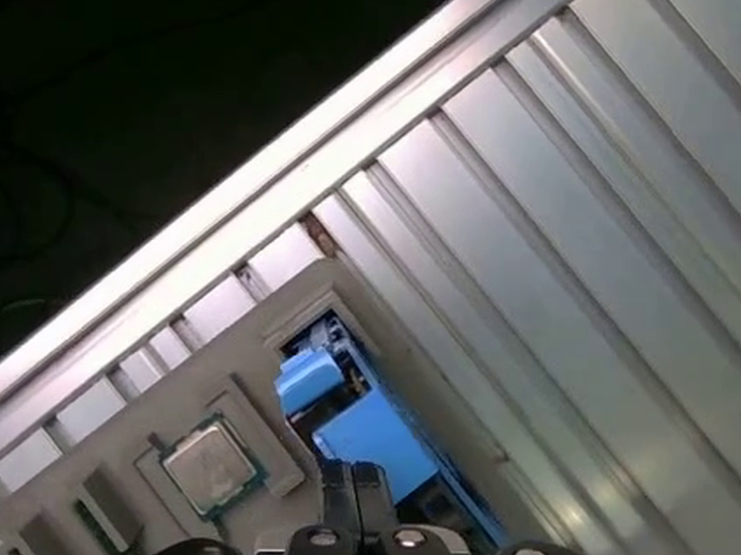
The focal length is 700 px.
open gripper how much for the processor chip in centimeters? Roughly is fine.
3 cm
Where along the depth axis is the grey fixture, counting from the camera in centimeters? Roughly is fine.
32 cm
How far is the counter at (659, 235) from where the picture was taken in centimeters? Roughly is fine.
33 cm
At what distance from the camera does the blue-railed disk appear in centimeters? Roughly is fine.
17 cm
